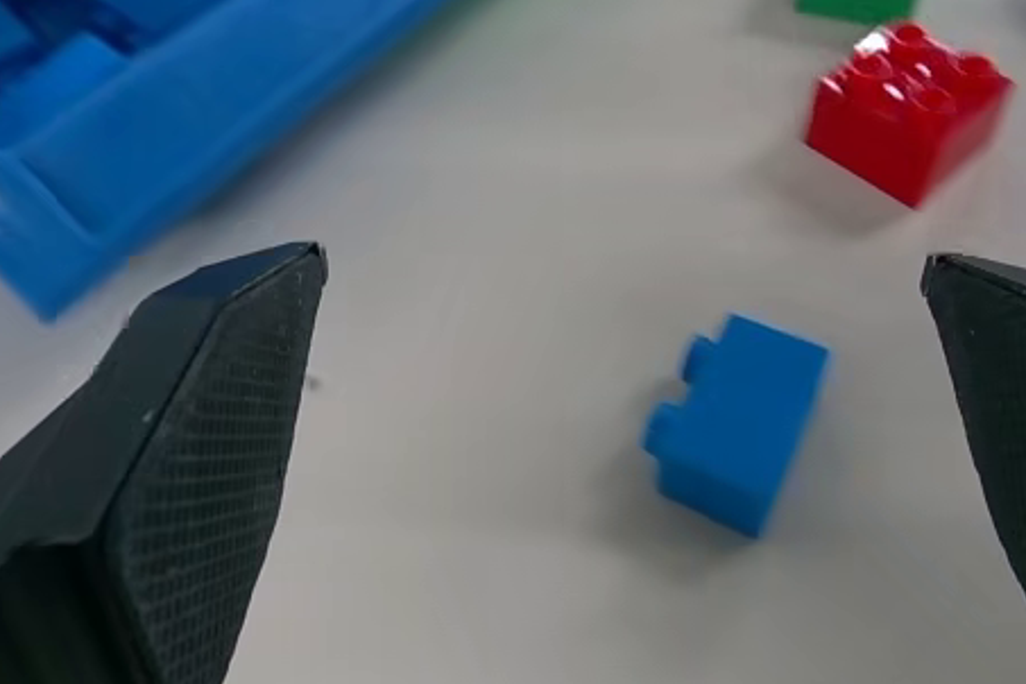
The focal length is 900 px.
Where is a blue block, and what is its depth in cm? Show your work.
Pixel: (723, 447)
Endpoints: (693, 508), (766, 327)
Size in pixels = sqrt((766 - 693)^2 + (508 - 327)^2) = 195 px
Actual size ≈ 3.4 cm
Depth = focal length * actual size / size in pixels = 900 * 3.4 / 195 = 15.7 cm
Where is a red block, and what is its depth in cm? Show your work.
Pixel: (913, 105)
Endpoints: (842, 68), (978, 150)
Size in pixels = sqrt((978 - 842)^2 + (150 - 68)^2) = 159 px
Actual size ≈ 3.8 cm
Depth = focal length * actual size / size in pixels = 900 * 3.8 / 159 = 21.5 cm
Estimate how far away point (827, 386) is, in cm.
17.2
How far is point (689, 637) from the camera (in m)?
0.141
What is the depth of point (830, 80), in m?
0.210
